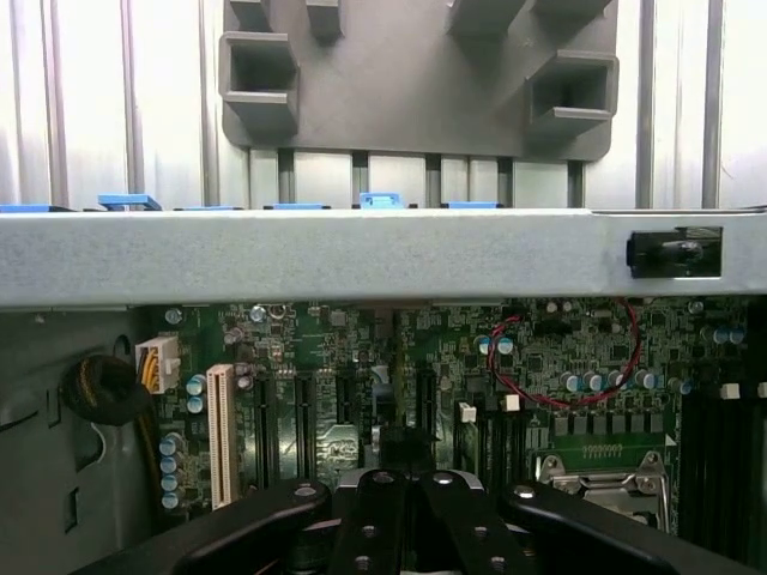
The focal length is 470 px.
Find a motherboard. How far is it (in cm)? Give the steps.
Position in the image: (281, 389)
Opposite edges: (158, 418), (682, 414)
Size in the image = √((682 - 158)² + (418 - 414)²) = 524 px
Physical size ≈ 27.5 cm
Distance = focal length × physical size / size in the image = 470 × 27.5 / 524 = 24.7 cm
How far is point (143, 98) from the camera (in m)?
0.247
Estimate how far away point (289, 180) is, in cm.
25.5
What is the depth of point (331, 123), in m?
0.249
